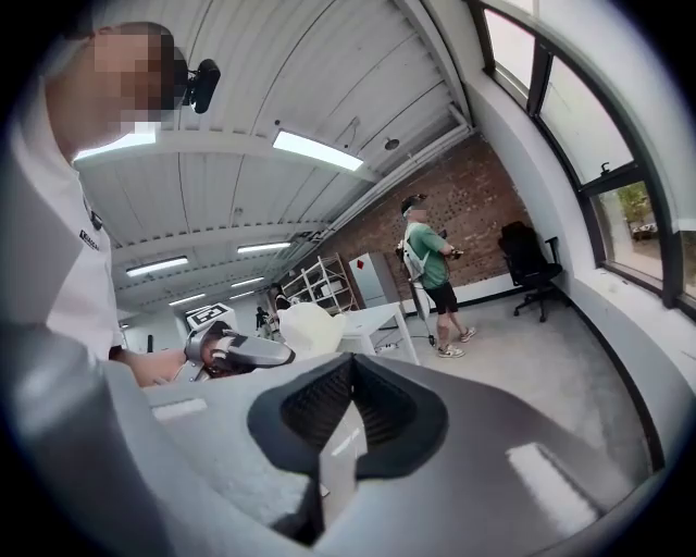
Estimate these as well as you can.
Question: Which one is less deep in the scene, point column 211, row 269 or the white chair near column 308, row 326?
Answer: white chair near column 308, row 326

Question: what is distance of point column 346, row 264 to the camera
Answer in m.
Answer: 4.126

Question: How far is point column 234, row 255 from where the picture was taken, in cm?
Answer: 367.6

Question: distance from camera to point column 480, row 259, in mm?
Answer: 2164

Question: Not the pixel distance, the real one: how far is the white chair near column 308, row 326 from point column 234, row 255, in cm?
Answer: 456.7

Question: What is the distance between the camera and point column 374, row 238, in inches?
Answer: 134.3

